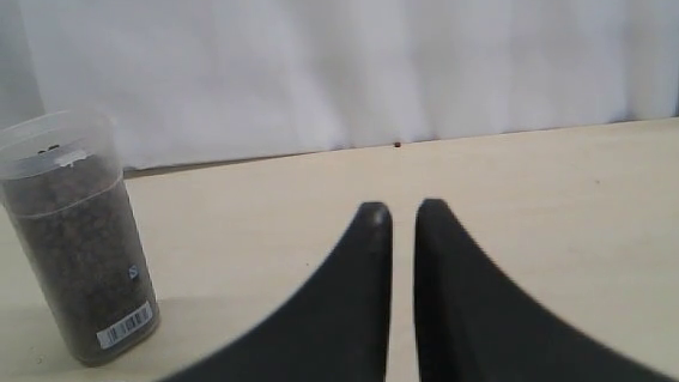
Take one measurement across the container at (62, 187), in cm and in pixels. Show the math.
Actual span ≈ 18.2 cm
Opposite edges: (43, 117), (107, 361)
Span in the image = √((107 - 43)² + (361 - 117)²) = 252 px
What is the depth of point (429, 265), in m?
0.09
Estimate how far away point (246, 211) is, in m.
0.62
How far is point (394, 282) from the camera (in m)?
0.48
